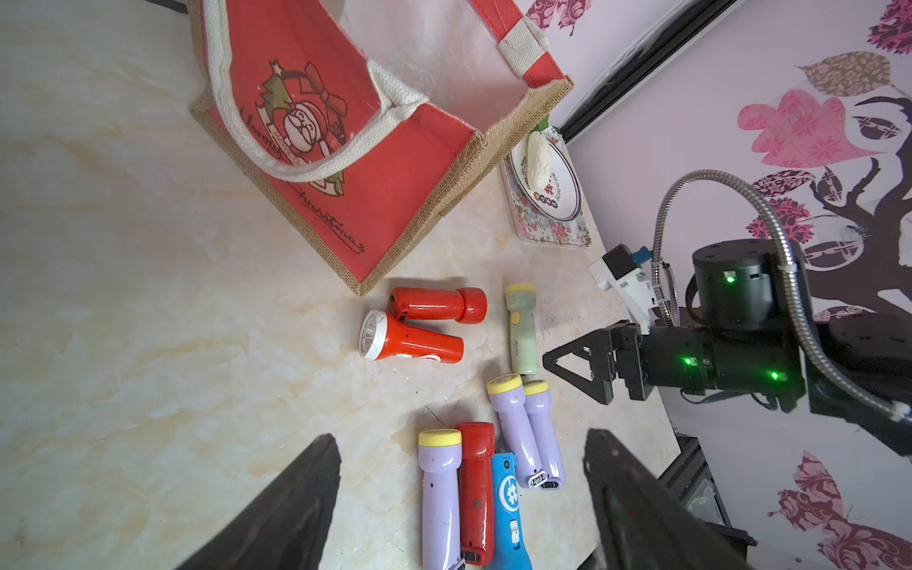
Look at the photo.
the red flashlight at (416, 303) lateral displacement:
left: 5.1 cm
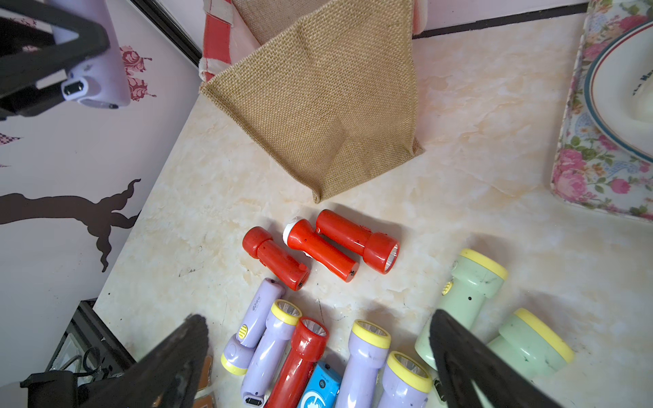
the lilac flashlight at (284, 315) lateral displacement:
left: 4.8 cm
